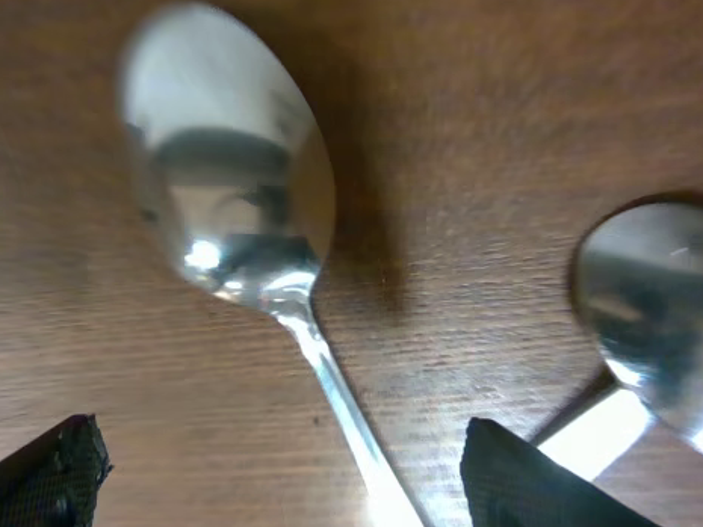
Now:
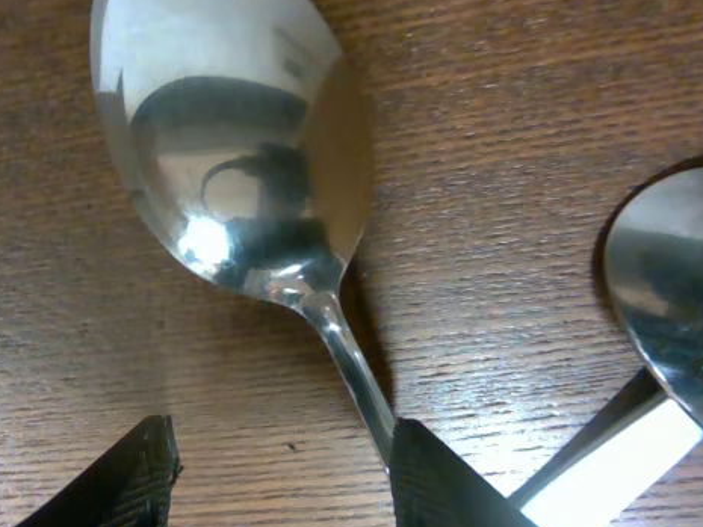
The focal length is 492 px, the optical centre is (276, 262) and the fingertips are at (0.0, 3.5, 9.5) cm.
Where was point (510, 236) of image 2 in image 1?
[501, 252]
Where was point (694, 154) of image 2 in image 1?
[651, 193]
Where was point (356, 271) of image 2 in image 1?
[377, 277]
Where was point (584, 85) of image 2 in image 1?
[564, 135]
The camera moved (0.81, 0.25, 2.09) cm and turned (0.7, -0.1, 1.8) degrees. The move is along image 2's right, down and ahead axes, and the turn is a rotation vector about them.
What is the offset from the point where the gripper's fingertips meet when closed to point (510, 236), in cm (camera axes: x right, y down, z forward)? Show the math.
Same point in image 1: (501, 252)
Lens distortion: small
Without the rotation = (501, 252) rotated by (-0.7, 0.1, -1.8) degrees = (502, 251)
Disparity in y = 251 - 236 = 15 px
Pixels from centre = 251 - 262 = -11 px
Depth = (focal length * move down - pixels from centre * move ahead) / disparity = (492 * 0.25 - (-11) * 2.09) / 15 = (123 - (-22.99)) / 15 = 145.99 / 15 = 9.7 cm
Right of the camera = (x - centre x) * depth / focal length = (510 - 276) * 9.7 / 492 = 4.6 cm
Down from the camera = (y - centre y) * depth / focal length = (236 - 262) * 9.7 / 492 = -0.5 cm
Offset = (right, down, depth) - fingertips = (4.6, -0.5, 9.7) - (0.0, 3.5, 9.5) = (4.6, -4.0, 0.2) cm
Between the fingers? no
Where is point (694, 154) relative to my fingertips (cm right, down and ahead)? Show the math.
Same point in image 1: (651, 193)
Lens distortion: small
Without the rotation = (651, 193) rotated by (-0.7, 0.1, -1.8) degrees = (649, 187)
Disparity in x = 649 - 694 = -45 px
Pixels from centre = 649 - 276 = 373 px
Depth = (focal length * move right - pixels from centre * move ahead) / disparity = (492 * 0.81 - 373 * 2.09) / (-45) = (398.52 - 779.57) / (-45) = -381.05 / (-45) = 8.5 cm
Right of the camera = (x - centre x) * depth / focal length = (694 - 276) * 8.5 / 492 = 7.2 cm
Down from the camera = (y - centre y) * depth / focal length = (154 - 262) * 8.5 / 492 = -1.9 cm
Offset = (right, down, depth) - fingertips = (7.2, -1.9, 8.5) - (0.0, 3.5, 9.5) = (7.2, -5.4, -1.0) cm
Between the fingers? no
